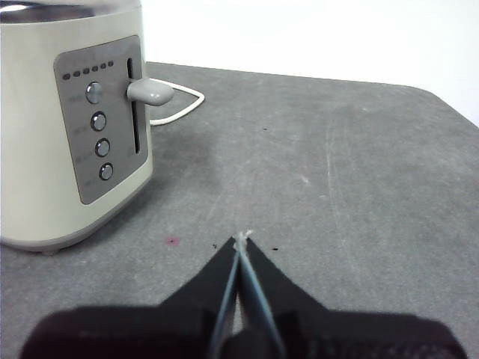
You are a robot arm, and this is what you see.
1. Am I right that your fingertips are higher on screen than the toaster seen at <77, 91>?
Nope.
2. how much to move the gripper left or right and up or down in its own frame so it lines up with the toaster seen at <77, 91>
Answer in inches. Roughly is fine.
In the gripper's own frame, pointing the fingers straight at the toaster seen at <77, 91> calls for a shift of 4 inches left and 2 inches up.
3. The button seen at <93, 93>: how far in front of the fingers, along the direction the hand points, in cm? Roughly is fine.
The forward offset of the button seen at <93, 93> from the gripper's fingertips along the gripper's pointing direction is 12 centimetres.
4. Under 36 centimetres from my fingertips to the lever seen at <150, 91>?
Yep
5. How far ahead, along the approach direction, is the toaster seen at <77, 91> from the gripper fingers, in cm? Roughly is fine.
The gripper's remaining advance to be level with the toaster seen at <77, 91> is 10 centimetres.
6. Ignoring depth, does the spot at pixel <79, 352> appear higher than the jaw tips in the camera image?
Nope.
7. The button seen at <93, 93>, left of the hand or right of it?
The button seen at <93, 93> lies to the gripper's left.
